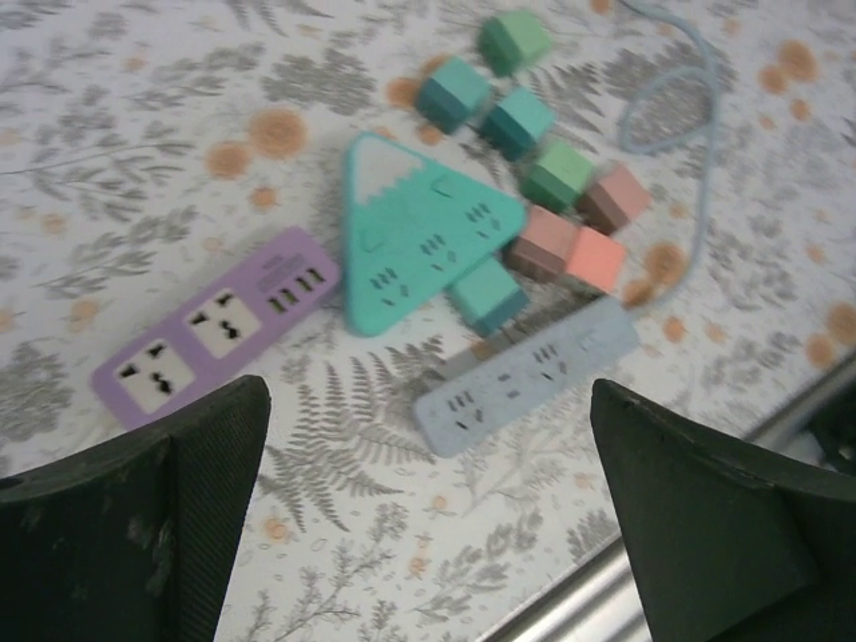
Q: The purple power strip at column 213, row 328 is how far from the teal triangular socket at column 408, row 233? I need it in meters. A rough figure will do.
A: 0.14
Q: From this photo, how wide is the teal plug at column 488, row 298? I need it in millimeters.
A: 45
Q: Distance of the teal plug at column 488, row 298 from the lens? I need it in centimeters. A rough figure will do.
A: 37
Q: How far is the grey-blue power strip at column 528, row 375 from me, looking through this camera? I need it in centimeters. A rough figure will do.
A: 36
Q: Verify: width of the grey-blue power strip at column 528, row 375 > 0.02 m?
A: Yes.
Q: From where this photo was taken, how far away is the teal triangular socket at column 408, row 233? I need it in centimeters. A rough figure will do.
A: 35
